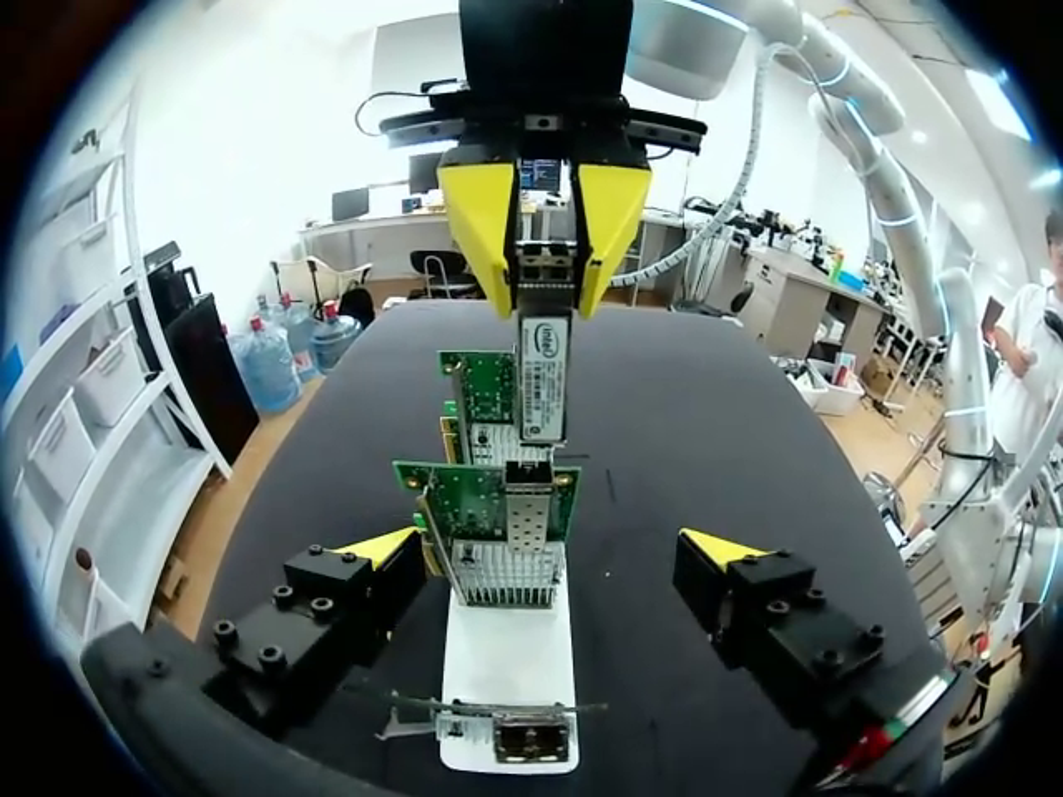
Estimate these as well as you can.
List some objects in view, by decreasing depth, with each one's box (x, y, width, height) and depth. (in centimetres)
1. computer monitor: [409, 153, 33, 41]; 208.3 cm
2. computer monitor: [332, 188, 37, 34]; 196.9 cm
3. black office chair: [409, 251, 76, 48]; 162.3 cm
4. white storage bin: [807, 360, 58, 57]; 157.4 cm
5. white storage bin: [772, 357, 55, 53]; 154.2 cm
6. gray desk: [739, 249, 148, 121]; 148.6 cm
7. blue water bottle: [276, 292, 41, 90]; 145.1 cm
8. blue water bottle: [241, 315, 61, 98]; 134.0 cm
9. blue water bottle: [312, 301, 50, 73]; 130.8 cm
10. gray desk: [199, 301, 728, 496]; 37.7 cm

